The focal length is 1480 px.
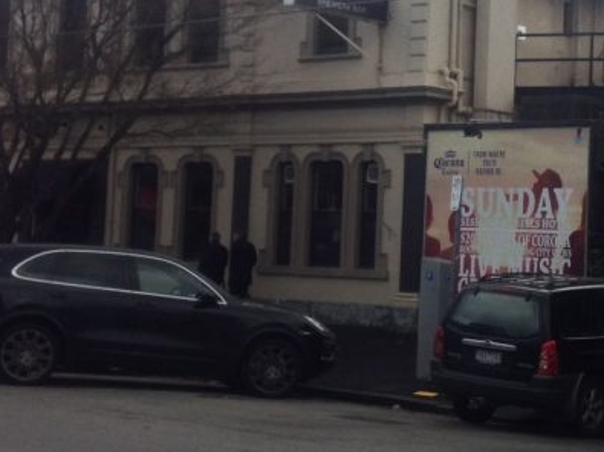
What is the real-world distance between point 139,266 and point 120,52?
10294 millimetres

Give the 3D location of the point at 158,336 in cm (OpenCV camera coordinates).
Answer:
(-173, 134, 1828)

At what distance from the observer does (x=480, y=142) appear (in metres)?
21.5

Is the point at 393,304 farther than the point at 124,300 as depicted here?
Yes

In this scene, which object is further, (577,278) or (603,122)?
(603,122)

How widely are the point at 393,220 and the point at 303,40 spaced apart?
4054 millimetres

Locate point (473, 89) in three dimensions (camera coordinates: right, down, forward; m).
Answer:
(3.13, -2.50, 26.99)

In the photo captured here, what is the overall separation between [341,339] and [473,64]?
5714mm

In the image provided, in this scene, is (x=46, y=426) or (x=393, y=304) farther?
(x=393, y=304)

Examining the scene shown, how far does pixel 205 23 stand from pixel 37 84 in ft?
12.1

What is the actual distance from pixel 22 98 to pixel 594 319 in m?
14.8

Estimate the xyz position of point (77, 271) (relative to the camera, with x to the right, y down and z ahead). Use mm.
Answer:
(-2727, 541, 18395)

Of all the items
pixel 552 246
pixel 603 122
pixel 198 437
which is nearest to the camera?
pixel 198 437

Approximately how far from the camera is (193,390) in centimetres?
1916

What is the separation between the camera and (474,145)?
21.6m

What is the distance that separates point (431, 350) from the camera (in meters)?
19.7

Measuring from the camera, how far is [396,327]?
26.5m

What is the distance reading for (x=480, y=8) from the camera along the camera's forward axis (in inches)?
1059

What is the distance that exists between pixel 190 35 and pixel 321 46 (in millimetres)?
2725

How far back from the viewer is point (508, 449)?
47.3 feet

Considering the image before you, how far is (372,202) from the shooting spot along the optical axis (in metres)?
27.5

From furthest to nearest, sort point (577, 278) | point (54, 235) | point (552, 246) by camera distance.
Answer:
1. point (54, 235)
2. point (552, 246)
3. point (577, 278)

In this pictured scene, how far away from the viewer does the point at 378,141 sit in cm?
2707
